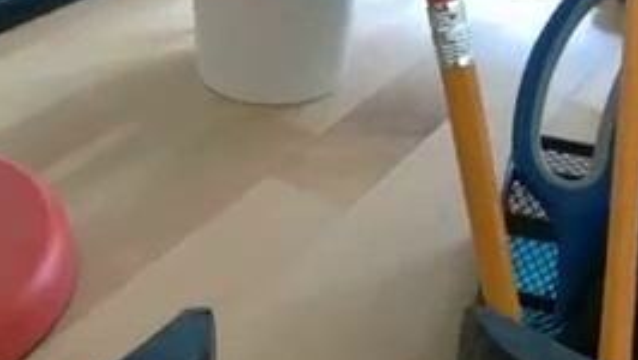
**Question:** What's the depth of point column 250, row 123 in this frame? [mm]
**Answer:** 447 mm

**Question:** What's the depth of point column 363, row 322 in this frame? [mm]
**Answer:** 325 mm

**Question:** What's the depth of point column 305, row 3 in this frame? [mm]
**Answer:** 432 mm

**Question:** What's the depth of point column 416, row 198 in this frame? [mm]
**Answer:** 398 mm

